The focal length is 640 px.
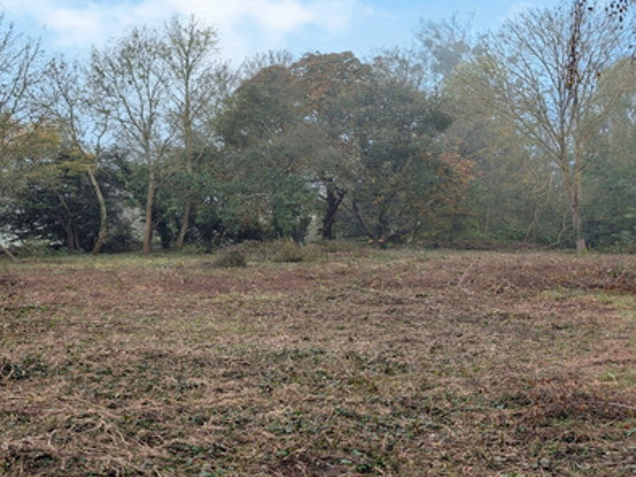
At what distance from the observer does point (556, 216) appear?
1148 inches

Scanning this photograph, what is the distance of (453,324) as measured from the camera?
8775mm

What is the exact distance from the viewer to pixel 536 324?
8668 millimetres

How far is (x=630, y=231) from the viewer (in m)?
28.0

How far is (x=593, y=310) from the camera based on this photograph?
991 cm

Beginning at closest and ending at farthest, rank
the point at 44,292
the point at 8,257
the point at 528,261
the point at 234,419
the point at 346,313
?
1. the point at 234,419
2. the point at 346,313
3. the point at 44,292
4. the point at 528,261
5. the point at 8,257

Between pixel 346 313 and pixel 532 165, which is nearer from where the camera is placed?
pixel 346 313

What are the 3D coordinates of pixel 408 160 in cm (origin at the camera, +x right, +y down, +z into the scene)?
(367, -317, 2598)

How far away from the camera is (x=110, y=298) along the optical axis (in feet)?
37.5

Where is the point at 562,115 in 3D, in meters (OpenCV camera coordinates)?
(9.34, -4.69, 24.31)

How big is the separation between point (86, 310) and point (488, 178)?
78.5 ft

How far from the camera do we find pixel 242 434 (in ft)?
13.6

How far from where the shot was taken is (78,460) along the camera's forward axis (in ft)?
12.2

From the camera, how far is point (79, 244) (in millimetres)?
26300

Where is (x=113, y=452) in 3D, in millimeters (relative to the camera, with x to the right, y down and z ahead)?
(-1218, 1272, 3813)

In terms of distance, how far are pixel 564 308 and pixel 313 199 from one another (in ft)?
51.4

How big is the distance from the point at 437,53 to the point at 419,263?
28.4 meters

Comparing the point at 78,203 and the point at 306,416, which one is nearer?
the point at 306,416

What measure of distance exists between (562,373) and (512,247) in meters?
23.0

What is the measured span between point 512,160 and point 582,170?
12.0ft

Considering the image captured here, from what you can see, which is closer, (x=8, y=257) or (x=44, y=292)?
(x=44, y=292)

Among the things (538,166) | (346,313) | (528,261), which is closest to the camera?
(346,313)

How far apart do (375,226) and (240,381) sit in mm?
22424
